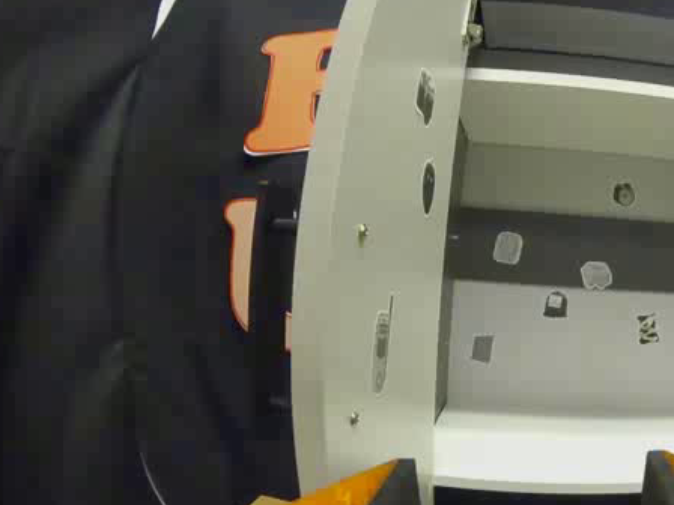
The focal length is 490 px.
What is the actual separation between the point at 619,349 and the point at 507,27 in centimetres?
59.6

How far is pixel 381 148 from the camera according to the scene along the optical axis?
246 mm

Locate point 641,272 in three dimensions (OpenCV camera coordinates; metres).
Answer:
(0.447, 0.038, 0.609)

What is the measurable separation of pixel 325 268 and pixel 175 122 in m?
0.984

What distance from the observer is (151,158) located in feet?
3.439

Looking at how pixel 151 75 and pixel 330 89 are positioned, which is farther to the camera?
pixel 151 75

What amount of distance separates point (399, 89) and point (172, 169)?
879 millimetres

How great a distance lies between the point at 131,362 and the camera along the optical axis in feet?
3.391

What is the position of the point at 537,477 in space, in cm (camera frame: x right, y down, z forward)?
(18.1, 26.5, 41.1)

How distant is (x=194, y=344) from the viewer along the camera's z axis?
0.996m

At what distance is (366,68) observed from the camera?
210mm

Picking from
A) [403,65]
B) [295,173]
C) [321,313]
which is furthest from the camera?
[295,173]

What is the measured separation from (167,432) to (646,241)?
108.4 centimetres

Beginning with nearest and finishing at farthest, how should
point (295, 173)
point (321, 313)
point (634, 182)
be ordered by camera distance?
1. point (321, 313)
2. point (634, 182)
3. point (295, 173)

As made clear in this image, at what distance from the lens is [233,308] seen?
962 millimetres

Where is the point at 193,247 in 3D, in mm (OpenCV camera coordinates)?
(-312, -10, 1000)

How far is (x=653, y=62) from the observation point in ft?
1.973

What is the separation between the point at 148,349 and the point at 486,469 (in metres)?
0.830

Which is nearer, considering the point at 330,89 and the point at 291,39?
the point at 330,89

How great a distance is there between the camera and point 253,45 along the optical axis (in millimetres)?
1016

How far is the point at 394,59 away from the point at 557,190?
0.514 m

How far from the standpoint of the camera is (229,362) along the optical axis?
96.6cm

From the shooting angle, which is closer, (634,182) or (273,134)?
(634,182)
